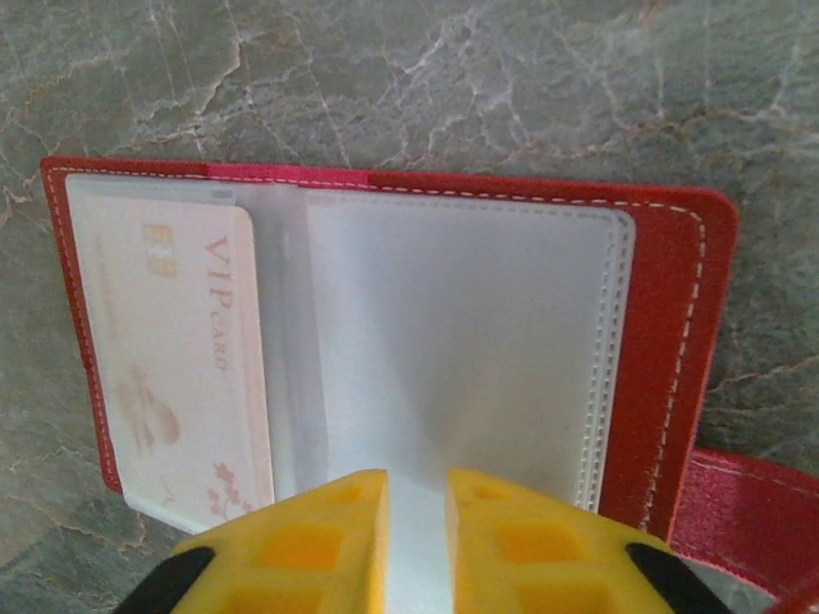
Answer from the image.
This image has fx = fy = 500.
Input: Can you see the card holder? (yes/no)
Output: Yes
